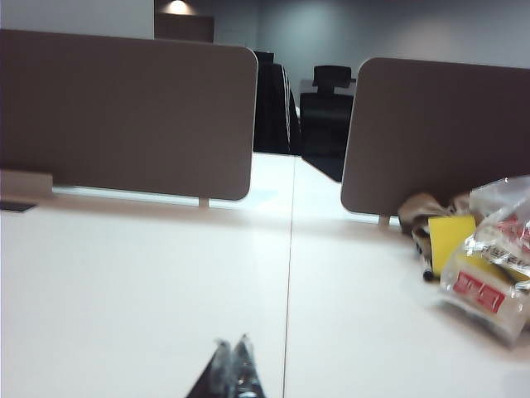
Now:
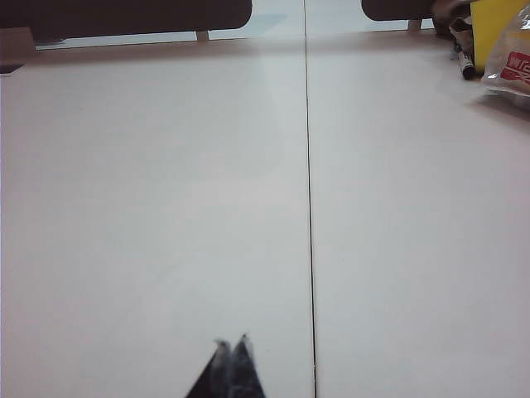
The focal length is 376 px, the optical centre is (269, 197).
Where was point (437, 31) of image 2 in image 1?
[403, 230]
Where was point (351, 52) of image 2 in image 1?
[330, 238]
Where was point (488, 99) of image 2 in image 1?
[443, 305]
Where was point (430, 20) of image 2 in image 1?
[396, 218]
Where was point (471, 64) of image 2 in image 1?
[430, 269]
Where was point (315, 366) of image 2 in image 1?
out of view
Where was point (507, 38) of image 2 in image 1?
[456, 259]
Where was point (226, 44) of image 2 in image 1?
[223, 212]
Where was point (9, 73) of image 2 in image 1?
[21, 211]
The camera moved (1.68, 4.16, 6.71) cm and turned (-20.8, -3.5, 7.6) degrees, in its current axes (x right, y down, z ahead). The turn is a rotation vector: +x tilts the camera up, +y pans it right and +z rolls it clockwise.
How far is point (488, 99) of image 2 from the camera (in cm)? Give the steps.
Same point in image 1: (443, 305)
Lens distortion: small
With the camera's turn undone = (443, 305) rotated by (20.8, 3.5, -7.6) degrees = (471, 142)
Parallax in y = 142 - 99 = 43 px
Pixels from centre = 142 - 197 = -55 px
Depth = (focal length × move down - pixels from centre × move ahead) / parallax = (376 × 4.16 - (-55) × 6.71) / 43 = (1564.16 - (-369.05)) / 43 = 1933.21 / 43 = 45.0 cm
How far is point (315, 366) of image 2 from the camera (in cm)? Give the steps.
Same point in image 1: out of view, so can't triangulate
Depth ≈ 20.7 cm
